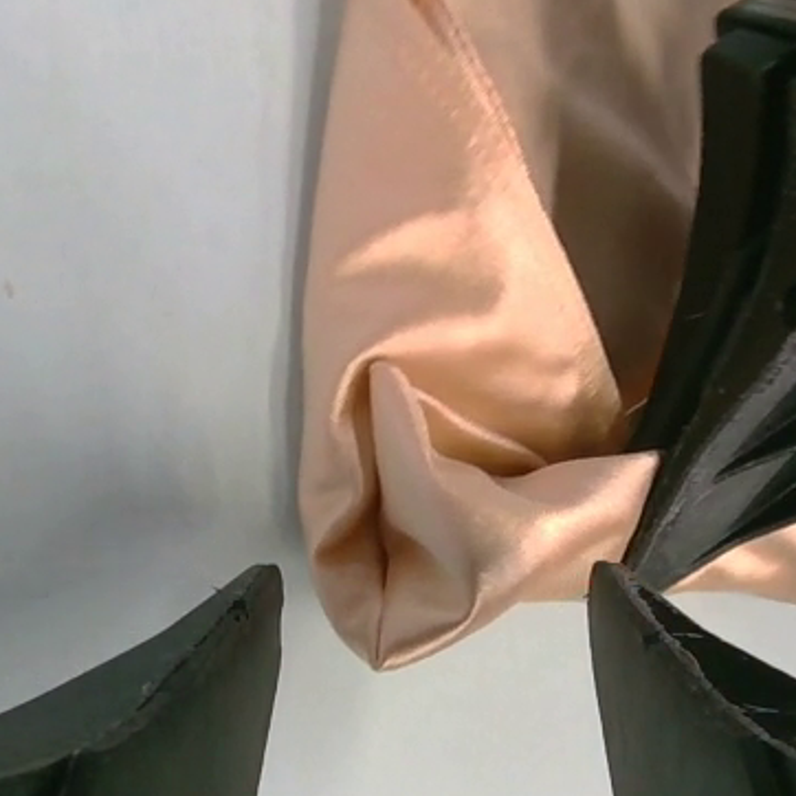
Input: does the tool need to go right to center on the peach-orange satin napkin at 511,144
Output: yep
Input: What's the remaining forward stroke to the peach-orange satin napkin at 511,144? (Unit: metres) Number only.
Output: 0.075
